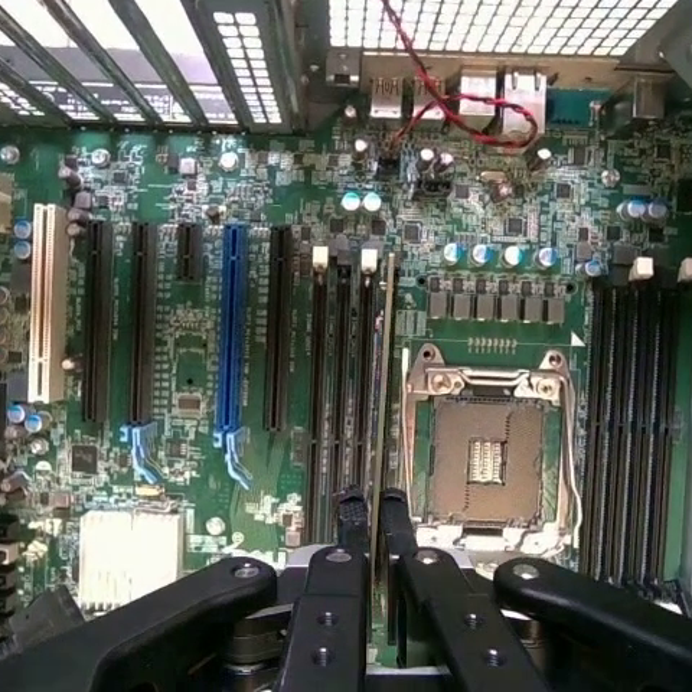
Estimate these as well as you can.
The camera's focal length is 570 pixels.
If the robot picked up the green motherboard @ (x=191, y=348), it would carry it to the open silver processor socket by moving it to the right in the frame.
The vertical direction in the picture that takes the open silver processor socket to the green motherboard @ (x=191, y=348) is up.
